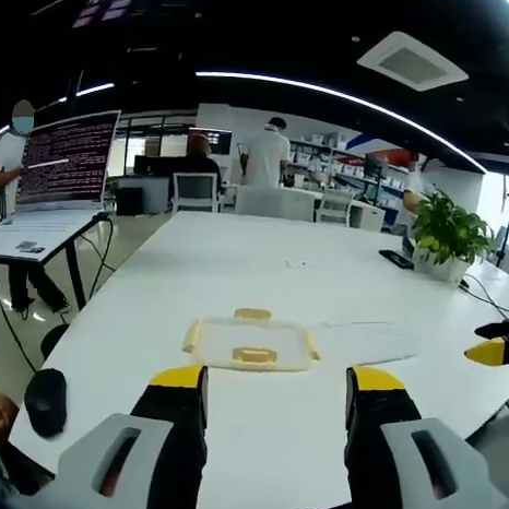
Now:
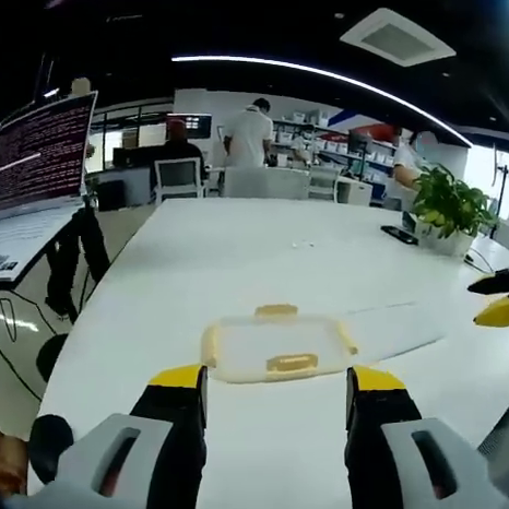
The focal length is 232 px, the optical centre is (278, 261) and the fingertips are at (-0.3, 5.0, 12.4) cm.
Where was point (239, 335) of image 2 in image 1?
[217, 331]
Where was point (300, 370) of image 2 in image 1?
[261, 363]
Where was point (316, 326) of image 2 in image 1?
[287, 331]
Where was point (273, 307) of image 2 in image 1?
[249, 311]
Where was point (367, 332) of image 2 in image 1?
[335, 342]
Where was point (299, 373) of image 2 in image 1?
[260, 365]
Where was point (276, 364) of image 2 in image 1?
[240, 354]
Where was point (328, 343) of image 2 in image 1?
[295, 347]
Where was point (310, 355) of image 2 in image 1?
[270, 351]
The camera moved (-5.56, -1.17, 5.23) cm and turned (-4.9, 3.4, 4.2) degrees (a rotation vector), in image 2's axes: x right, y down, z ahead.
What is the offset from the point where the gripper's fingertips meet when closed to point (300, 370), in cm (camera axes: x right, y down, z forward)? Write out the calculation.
Same point in image 1: (261, 363)
Lens distortion: small
Without the rotation = (261, 363) rotated by (4.9, -3.4, -4.2) degrees = (254, 342)
Parallax in x = 254 - 300 = -46 px
Pixels from centre = 254 - 278 = -24 px
Depth = (focal length * move right - pixels from centre * move ahead) / parallax = (232 * (-5.56) - (-24) * 5.23) / (-46) = (-1289.92 - (-125.52)) / (-46) = -1164.4 / (-46) = 25.3 cm
Right of the camera ≈ 2.7 cm
Down from the camera ≈ 13.0 cm
Offset = (right, down, depth) - fingertips = (2.7, 13.0, 25.3) - (-0.3, 5.0, 12.4) = (3.0, 8.0, 12.9) cm
Between the fingers? no
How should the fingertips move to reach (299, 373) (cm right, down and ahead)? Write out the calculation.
Same point in image 1: (260, 365)
Lens distortion: small
Without the rotation = (260, 365) rotated by (4.9, -3.4, -4.2) degrees = (254, 344)
Parallax in x = 254 - 299 = -45 px
Pixels from centre = 254 - 278 = -24 px
Depth = (focal length * move right - pixels from centre * move ahead) / parallax = (232 * (-5.56) - (-24) * 5.23) / (-45) = (-1289.92 - (-125.52)) / (-45) = -1164.4 / (-45) = 25.9 cm
Right of the camera ≈ 2.6 cm
Down from the camera ≈ 13.6 cm
Offset = (right, down, depth) - fingertips = (2.6, 13.6, 25.9) - (-0.3, 5.0, 12.4) = (2.9, 8.6, 13.5) cm
Between the fingers? no
